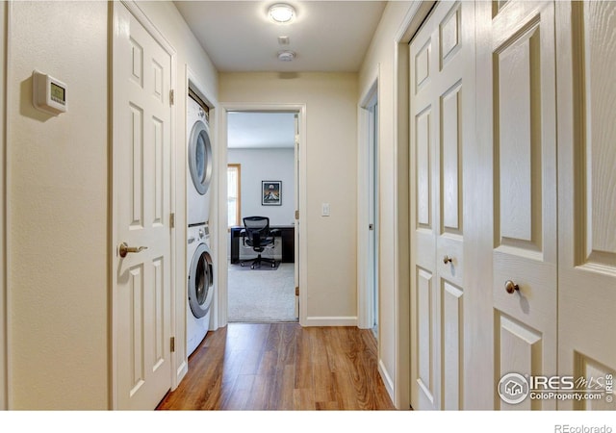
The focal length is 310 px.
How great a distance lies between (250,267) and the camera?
19.1 feet

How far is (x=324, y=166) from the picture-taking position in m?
2.95

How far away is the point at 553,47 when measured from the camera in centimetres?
69

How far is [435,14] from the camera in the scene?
1.36 metres

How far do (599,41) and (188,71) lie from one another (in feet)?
7.15

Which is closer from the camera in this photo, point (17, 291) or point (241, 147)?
point (17, 291)

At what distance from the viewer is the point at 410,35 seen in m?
1.62

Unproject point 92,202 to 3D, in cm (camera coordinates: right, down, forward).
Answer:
(-82, -5, 119)

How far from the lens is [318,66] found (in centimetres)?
280

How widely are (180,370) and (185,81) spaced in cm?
189

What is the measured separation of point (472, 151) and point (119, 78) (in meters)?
1.44

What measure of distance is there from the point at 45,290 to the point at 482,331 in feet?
4.46

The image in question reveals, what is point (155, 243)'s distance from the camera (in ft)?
5.56

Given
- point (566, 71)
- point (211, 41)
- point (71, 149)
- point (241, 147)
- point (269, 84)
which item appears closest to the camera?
point (566, 71)

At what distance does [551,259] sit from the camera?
0.70 metres

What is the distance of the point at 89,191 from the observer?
3.82 feet

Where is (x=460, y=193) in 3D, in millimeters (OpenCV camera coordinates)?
(569, -84, 1165)

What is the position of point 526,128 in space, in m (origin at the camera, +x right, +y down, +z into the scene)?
(0.55, -0.22, 0.79)

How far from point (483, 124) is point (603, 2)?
390 millimetres

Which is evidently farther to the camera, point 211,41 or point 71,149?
point 211,41

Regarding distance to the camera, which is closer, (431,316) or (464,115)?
(464,115)

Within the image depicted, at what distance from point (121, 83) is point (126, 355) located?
1.20m

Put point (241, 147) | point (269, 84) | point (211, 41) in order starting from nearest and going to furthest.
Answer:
point (211, 41) → point (269, 84) → point (241, 147)
